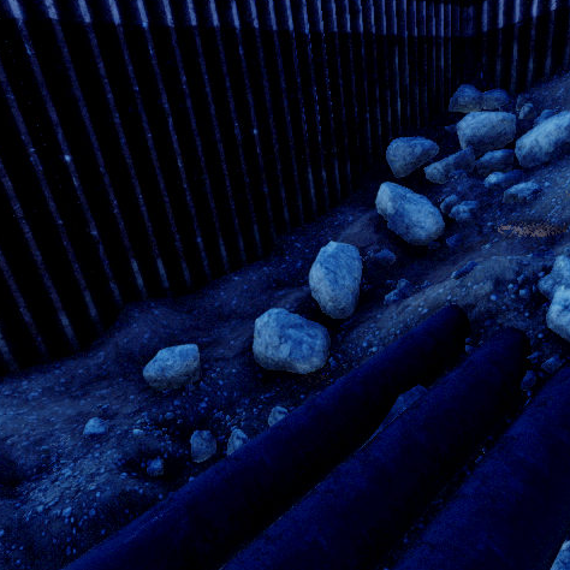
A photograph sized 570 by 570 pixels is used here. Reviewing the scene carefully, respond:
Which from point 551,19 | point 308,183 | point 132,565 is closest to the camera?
point 132,565

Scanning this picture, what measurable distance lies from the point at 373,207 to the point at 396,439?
843 cm

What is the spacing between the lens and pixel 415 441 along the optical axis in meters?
3.14

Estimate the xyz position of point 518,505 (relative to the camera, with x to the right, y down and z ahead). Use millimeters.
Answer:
(1562, 1475, 2480)

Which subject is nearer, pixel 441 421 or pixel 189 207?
pixel 441 421

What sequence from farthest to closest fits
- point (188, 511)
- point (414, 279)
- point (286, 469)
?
1. point (414, 279)
2. point (286, 469)
3. point (188, 511)

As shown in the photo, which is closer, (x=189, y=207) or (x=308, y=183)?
(x=189, y=207)

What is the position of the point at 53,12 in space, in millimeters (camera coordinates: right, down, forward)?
(-3671, -4313, 6366)

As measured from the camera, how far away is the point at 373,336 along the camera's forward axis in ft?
20.3

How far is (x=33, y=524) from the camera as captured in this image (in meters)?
4.22

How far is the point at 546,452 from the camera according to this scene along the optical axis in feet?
9.24

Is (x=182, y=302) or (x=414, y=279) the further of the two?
(x=182, y=302)

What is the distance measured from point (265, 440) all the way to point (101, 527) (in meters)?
2.35

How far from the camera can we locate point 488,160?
972 cm

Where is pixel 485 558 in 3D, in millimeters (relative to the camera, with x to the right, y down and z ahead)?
(1198, 1637, 2213)

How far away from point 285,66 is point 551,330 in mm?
8234

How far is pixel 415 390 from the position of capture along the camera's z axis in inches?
163

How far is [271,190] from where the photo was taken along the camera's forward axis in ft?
31.9

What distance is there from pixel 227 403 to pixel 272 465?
9.58ft

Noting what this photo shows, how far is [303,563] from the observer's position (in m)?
2.38

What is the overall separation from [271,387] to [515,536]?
423 cm

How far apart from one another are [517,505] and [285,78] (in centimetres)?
958

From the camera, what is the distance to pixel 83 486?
4.52 m
